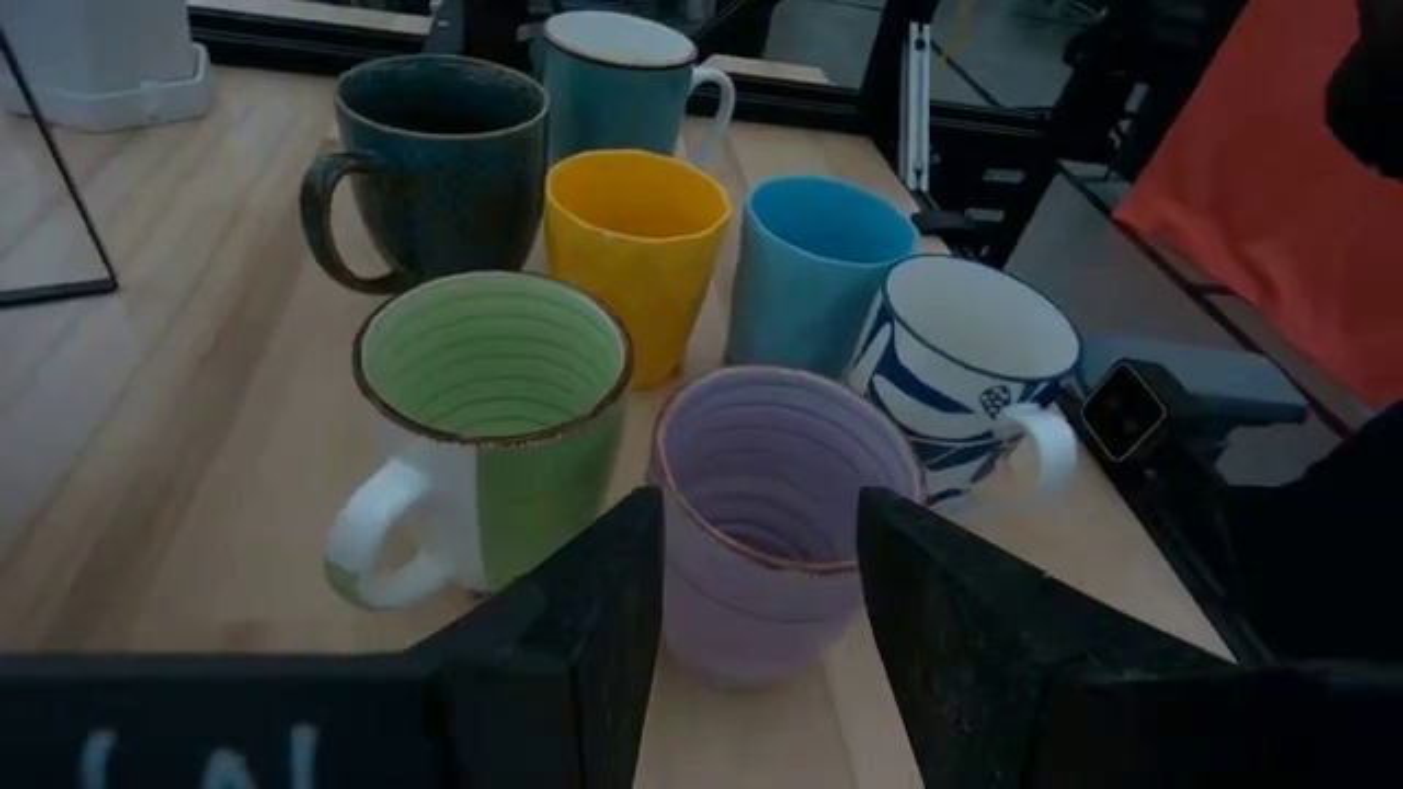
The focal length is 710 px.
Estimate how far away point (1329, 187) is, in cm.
232.5
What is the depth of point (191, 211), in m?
0.43
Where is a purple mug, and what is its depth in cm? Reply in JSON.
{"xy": [772, 441], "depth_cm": 26.3}
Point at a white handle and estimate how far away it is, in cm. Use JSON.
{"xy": [386, 494], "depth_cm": 20.1}
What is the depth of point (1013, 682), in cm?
6.4
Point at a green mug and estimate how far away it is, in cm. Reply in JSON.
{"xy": [494, 353], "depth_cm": 26.5}
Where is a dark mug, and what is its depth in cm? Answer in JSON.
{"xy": [441, 112], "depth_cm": 37.7}
